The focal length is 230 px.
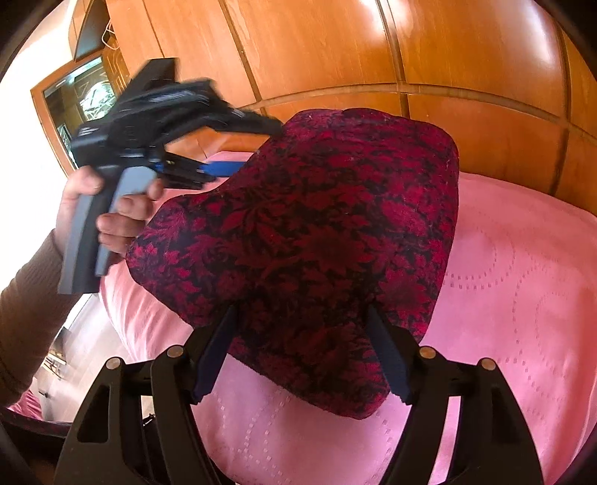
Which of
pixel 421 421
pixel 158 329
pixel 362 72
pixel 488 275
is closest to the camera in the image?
pixel 421 421

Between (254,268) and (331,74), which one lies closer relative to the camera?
(254,268)

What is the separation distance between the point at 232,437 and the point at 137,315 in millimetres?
243

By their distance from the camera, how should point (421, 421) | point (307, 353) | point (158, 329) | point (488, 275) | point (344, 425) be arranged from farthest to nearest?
point (158, 329) > point (488, 275) > point (344, 425) > point (307, 353) > point (421, 421)

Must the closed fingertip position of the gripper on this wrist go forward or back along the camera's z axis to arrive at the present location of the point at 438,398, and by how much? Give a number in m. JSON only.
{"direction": "back", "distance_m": 0.078}

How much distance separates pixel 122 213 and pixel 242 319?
5.35 inches

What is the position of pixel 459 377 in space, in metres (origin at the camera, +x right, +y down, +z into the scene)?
(0.060, 0.048, 0.061)

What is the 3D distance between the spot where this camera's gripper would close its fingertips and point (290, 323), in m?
0.011

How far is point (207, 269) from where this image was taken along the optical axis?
12.1 centimetres

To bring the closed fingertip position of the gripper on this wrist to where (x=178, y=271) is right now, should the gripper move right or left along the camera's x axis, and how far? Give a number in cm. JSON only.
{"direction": "left", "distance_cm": 7.1}

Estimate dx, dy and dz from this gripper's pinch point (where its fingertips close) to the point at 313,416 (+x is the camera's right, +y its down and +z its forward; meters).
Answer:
(0.011, 0.098, 0.023)

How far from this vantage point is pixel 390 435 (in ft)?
0.408

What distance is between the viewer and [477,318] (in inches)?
6.50

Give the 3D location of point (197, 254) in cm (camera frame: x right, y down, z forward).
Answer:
(-5.7, 0.2, 12.2)

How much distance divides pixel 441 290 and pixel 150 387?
0.243 meters

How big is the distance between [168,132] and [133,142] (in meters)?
0.029

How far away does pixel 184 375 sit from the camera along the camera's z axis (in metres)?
0.066

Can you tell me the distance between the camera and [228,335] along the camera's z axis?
0.336 ft

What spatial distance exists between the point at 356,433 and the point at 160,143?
263 mm

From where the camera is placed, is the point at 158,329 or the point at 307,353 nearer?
the point at 307,353

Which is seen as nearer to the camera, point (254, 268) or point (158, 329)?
point (254, 268)

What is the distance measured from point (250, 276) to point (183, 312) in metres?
0.049

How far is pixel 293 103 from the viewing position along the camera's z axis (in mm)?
489

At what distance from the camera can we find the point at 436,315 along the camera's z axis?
0.603 feet

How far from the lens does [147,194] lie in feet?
0.519

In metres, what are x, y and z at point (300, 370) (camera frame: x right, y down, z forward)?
(0.001, 0.066, 0.115)

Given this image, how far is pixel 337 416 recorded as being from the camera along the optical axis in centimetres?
14.8
